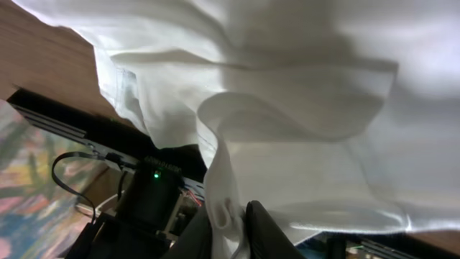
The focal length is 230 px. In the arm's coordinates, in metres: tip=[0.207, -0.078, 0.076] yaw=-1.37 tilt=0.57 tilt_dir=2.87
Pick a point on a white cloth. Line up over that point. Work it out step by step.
White cloth: at (307, 86)
Where the gripper would land: (271, 71)
Gap right in the image ≈ 0.023 m
Gap up in the image ≈ -0.006 m
Image right, in the arm's axes = (cos(yaw), sin(yaw)) = (cos(-1.37), sin(-1.37)) = (0.199, -0.980)
Image up, in the arm's axes = (-sin(yaw), cos(yaw)) = (0.980, 0.199)
Move = gap right * image right + gap up * image up = 0.023 * (0.199, -0.980) + (-0.006) * (0.980, 0.199) = (-0.001, -0.024) m
New position = tip + move = (0.207, -0.078) + (-0.001, -0.024) = (0.206, -0.102) m
Distance to move = sqrt((-0.001)^2 + (-0.024)^2) = 0.024 m
Lined up to begin with (within 0.02 m)? 0.024 >= 0.02, so no
